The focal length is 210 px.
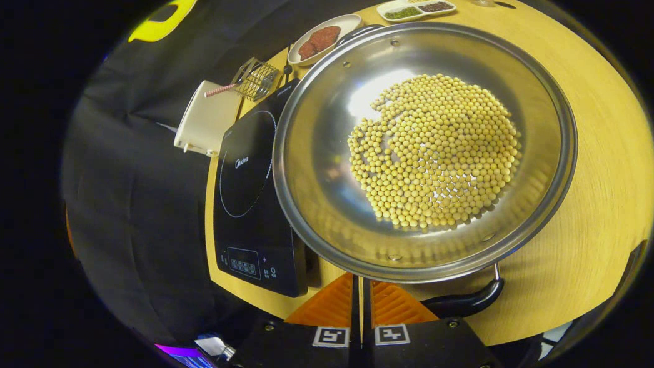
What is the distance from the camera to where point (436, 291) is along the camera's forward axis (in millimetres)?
136

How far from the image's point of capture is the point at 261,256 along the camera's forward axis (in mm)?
244

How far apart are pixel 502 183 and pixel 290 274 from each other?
23.3cm

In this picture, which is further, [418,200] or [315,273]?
[315,273]

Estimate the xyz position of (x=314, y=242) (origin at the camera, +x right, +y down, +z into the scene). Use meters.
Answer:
(-0.011, 0.051, 0.150)

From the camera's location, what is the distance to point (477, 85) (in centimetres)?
12.8

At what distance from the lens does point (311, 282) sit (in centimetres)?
23.3

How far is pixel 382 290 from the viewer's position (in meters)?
0.104

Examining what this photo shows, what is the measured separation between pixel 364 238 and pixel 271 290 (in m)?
0.162

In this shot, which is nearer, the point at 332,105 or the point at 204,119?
the point at 332,105

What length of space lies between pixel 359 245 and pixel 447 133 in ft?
0.431

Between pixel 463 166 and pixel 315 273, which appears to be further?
pixel 315 273

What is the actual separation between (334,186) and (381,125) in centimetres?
8.5

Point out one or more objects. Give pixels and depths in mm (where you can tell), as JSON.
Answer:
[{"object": "wide steel pot", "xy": [323, 165], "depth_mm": 207}, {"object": "wooden table", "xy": [598, 165]}, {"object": "black induction cooktop", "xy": [248, 209], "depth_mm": 284}, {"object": "wire basket", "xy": [254, 78]}, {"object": "white toaster", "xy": [204, 125], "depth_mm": 438}, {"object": "divided tray", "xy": [414, 8]}]

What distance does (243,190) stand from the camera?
30.5cm

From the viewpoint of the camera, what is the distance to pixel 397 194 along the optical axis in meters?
0.169

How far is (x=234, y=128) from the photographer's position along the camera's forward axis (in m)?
0.395

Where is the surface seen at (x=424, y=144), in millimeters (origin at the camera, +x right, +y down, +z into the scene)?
(85, -41, 159)
